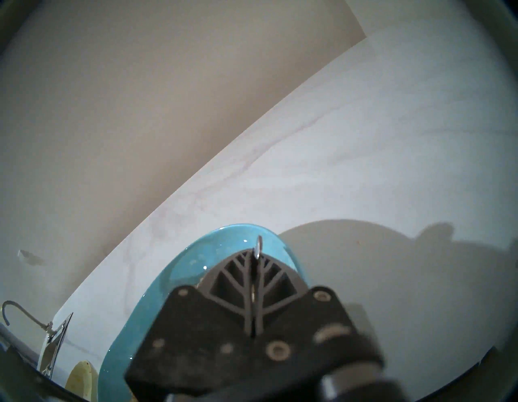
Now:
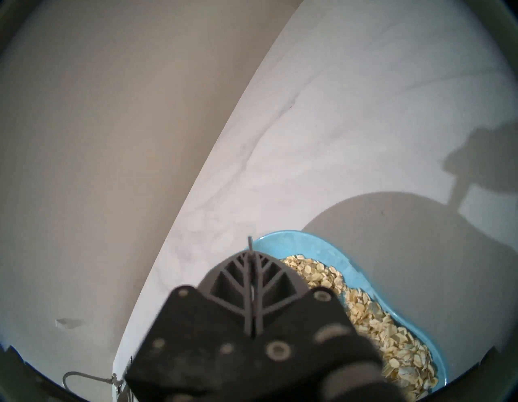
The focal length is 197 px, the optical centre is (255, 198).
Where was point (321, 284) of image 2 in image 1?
hidden
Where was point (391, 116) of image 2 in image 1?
[401, 153]
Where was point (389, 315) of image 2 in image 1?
hidden
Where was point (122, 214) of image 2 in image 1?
[119, 176]
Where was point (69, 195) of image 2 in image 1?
[78, 138]
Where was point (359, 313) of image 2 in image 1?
hidden
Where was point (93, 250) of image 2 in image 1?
[79, 198]
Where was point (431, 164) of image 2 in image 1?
[427, 204]
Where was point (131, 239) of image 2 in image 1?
[118, 203]
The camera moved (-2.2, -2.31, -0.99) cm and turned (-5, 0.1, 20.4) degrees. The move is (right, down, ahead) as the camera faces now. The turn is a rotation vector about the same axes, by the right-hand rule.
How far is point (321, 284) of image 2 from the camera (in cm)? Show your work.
In image 1: hidden, so can't triangulate
Depth ~ 16.3 cm
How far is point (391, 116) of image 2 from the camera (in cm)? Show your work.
In image 1: (401, 153)
Lens distortion: too large to triangulate
Depth ~ 18.1 cm
